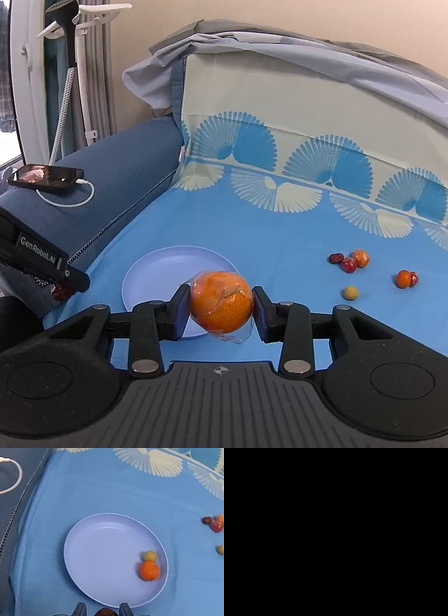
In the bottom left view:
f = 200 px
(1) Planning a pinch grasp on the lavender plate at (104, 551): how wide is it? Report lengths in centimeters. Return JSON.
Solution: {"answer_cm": 19.9}
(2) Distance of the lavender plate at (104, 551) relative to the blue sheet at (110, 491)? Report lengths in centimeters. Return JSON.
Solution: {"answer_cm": 18.5}
